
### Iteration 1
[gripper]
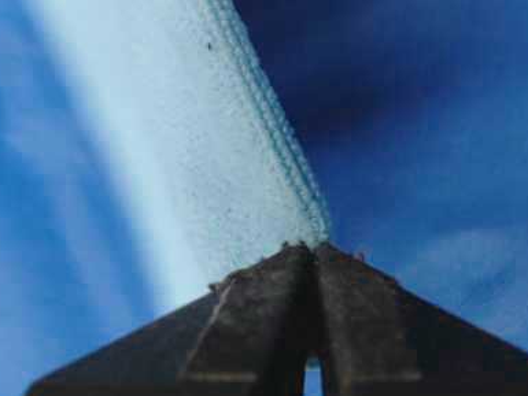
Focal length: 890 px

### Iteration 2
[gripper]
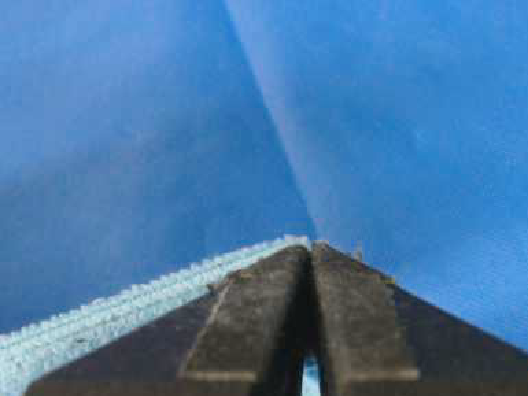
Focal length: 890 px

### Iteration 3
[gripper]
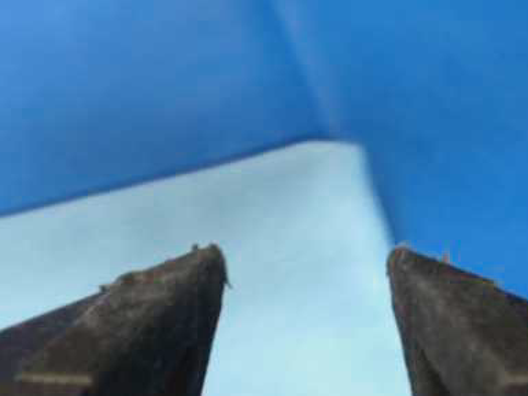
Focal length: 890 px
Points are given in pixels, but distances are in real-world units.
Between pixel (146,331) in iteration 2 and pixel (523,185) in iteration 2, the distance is nineteen centimetres.
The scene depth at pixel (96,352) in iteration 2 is nine centimetres.
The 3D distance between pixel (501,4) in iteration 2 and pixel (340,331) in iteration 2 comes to twenty centimetres.
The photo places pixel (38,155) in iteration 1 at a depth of thirty centimetres.
